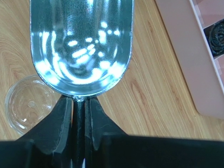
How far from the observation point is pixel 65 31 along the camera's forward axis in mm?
109

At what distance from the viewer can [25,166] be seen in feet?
0.105

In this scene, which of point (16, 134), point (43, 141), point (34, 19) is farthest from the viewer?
point (16, 134)

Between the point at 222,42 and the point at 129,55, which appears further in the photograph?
the point at 222,42

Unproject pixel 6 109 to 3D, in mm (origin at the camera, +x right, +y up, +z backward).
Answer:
(-151, -37, -313)

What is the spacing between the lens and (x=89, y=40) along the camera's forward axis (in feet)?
0.369

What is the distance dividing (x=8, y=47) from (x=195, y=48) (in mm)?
319

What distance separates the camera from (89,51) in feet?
0.372

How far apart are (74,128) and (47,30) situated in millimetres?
49

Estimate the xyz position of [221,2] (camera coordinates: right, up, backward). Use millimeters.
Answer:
(210, 159, -474)

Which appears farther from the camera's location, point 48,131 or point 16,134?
point 16,134

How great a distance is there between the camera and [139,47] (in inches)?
17.35

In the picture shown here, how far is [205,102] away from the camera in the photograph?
0.471 metres

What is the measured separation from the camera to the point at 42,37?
0.108 meters

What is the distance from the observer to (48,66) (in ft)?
0.362

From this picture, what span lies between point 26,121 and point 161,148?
0.329 m

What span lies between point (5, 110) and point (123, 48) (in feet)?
0.852

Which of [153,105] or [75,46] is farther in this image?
[153,105]

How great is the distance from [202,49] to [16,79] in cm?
31.3

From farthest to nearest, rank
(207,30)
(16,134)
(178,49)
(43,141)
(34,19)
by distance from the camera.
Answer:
(178,49), (207,30), (16,134), (34,19), (43,141)

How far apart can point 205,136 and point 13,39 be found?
0.426 metres

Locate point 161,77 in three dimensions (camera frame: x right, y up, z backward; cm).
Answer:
(9.4, 1.3, -46.5)

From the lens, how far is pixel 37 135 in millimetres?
79
